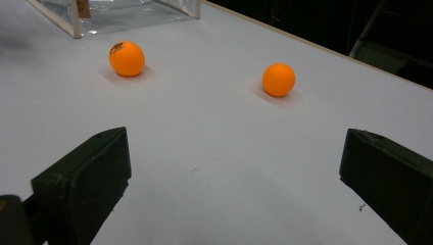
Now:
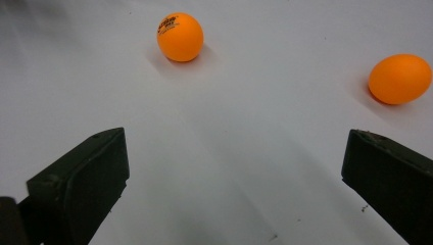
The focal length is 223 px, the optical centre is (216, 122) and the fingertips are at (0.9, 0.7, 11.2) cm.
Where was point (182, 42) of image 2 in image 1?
[129, 59]
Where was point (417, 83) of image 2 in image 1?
[289, 80]
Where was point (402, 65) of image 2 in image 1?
[279, 70]
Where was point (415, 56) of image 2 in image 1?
[284, 64]
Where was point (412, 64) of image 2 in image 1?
[283, 69]
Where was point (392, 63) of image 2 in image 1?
[273, 70]
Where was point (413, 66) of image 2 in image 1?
[284, 70]
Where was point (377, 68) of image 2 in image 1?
[265, 74]
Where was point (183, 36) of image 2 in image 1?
[129, 55]
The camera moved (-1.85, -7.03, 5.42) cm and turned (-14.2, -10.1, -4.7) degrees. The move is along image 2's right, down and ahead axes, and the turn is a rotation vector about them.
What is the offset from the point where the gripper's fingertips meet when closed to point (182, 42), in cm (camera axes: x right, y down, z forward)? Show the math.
Match in image 1: (129, 59)
Lens distortion: small
With the camera's turn undone = (129, 59) rotated by (14.2, 10.1, 4.7) degrees = (173, -7)
Shift in y = -7 - 42 = -49 px
Pixels from centre = -7 - 122 = -129 px
Depth = (focal length * move down - pixels from centre * move ahead) / shift = (223 * (-7.03) - (-129) * 5.42) / (-49) = (-1567.69 - (-699.18)) / (-49) = -868.51 / (-49) = 17.7 cm
Right of the camera = (x - centre x) * depth / focal length = (182 - 216) * 17.7 / 223 = -2.7 cm
Down from the camera = (y - centre y) * depth / focal length = (42 - 122) * 17.7 / 223 = -6.3 cm
Offset = (right, down, depth) - fingertips = (-2.7, -6.3, 17.7) - (0.9, 0.7, 11.2) = (-3.6, -7.0, 6.5) cm
Between the fingers? no
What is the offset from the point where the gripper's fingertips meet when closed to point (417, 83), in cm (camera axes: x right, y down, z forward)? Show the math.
Match in image 1: (289, 80)
Lens distortion: small
With the camera's turn undone = (289, 80) rotated by (14.2, 10.1, 4.7) degrees = (351, 21)
Shift in x = 351 - 417 = -66 px
Pixels from centre = 351 - 216 = 135 px
Depth = (focal length * move right - pixels from centre * move ahead) / shift = (223 * (-1.85) - 135 * 5.42) / (-66) = (-412.55 - 731.7) / (-66) = -1144.25 / (-66) = 17.3 cm
Right of the camera: about 15.8 cm
Down from the camera: about -3.1 cm
Offset = (right, down, depth) - fingertips = (15.8, -3.1, 17.3) - (0.9, 0.7, 11.2) = (14.9, -3.8, 6.1) cm
Between the fingers? no
